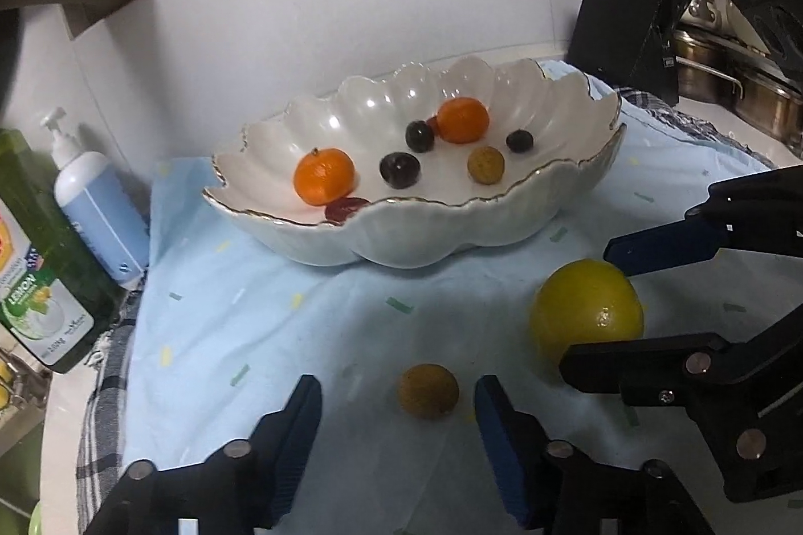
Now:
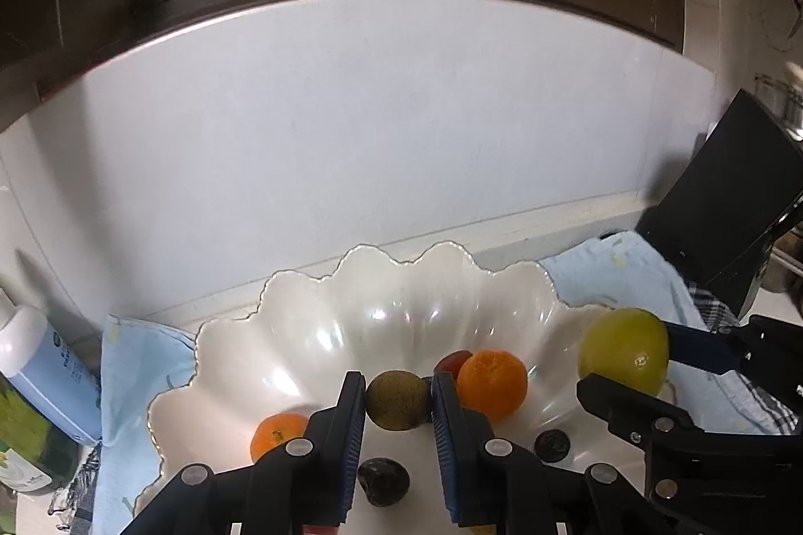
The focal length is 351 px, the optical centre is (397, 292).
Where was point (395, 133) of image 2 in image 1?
[360, 3]
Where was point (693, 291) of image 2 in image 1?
[617, 90]
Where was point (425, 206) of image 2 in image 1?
[389, 49]
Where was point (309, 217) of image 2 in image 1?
[312, 60]
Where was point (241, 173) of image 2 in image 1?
[265, 35]
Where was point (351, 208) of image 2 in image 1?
[339, 52]
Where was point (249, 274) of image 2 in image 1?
[273, 107]
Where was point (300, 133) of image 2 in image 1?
[300, 8]
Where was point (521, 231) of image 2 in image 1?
hidden
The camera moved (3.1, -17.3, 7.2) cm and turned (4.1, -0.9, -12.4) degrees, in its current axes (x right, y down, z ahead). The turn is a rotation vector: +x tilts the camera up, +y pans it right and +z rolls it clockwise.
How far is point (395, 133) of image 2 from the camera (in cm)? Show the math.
Match in image 1: (360, 3)
Lens distortion: too large to triangulate
Depth by eye ≈ 21.7 cm
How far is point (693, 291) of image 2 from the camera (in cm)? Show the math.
Match in image 1: (617, 90)
Lens distortion: too large to triangulate
Depth by eye ≈ 27.4 cm
